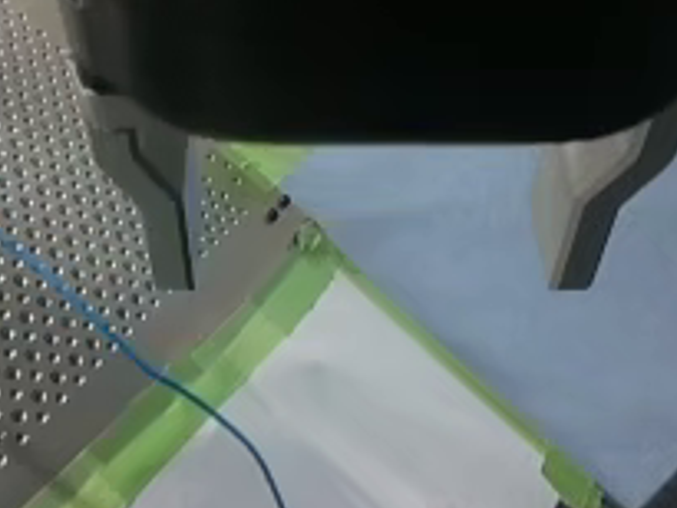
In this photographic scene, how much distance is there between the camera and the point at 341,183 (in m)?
1.07

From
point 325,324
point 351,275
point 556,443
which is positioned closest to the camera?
point 325,324

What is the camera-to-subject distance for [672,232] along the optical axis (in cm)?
112.4

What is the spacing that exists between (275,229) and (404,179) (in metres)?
0.28

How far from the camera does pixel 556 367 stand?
101.0cm

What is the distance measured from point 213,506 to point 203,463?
0.03 metres

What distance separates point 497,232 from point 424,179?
0.317 ft

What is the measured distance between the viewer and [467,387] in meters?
0.88

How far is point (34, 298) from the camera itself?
0.62m

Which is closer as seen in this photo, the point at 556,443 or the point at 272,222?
the point at 272,222

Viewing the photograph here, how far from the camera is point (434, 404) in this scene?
2.726ft

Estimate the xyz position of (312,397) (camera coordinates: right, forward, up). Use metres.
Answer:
(-0.019, 0.733, -0.105)

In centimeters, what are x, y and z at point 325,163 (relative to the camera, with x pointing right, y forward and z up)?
(-1.4, 107.4, 9.8)

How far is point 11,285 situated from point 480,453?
41.1 centimetres

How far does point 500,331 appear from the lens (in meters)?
1.02

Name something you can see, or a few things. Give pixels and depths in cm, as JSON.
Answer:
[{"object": "white sheet", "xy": [374, 466], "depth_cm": 74.0}]

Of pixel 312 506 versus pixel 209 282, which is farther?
pixel 209 282

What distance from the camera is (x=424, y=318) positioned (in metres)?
1.00
